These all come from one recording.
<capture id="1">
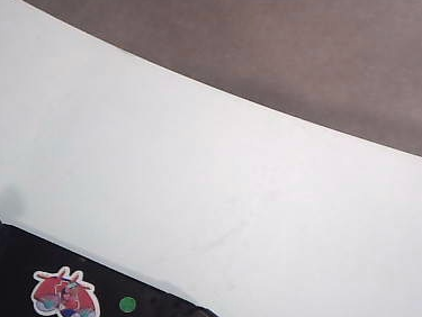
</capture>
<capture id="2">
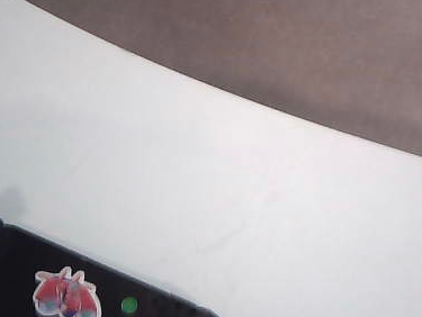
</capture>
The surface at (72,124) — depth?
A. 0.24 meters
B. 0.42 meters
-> B. 0.42 meters
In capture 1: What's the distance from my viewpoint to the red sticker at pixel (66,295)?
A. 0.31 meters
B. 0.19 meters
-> A. 0.31 meters
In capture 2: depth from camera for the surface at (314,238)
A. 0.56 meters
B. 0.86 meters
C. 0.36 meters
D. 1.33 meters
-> C. 0.36 meters
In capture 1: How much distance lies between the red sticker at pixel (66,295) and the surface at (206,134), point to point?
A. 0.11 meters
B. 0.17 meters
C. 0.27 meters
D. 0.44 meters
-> B. 0.17 meters
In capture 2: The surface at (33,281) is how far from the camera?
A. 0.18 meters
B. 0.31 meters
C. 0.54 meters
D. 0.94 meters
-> B. 0.31 meters
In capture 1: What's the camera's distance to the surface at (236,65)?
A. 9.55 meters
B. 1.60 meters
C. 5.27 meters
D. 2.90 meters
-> B. 1.60 meters
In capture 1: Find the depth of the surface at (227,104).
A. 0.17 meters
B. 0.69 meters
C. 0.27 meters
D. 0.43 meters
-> D. 0.43 meters
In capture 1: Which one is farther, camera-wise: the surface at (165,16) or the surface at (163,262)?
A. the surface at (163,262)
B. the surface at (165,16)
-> B. the surface at (165,16)
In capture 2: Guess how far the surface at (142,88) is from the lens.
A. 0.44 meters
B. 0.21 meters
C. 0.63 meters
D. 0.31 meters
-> A. 0.44 meters
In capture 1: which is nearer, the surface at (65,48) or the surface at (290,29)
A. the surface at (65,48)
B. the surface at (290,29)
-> A. the surface at (65,48)
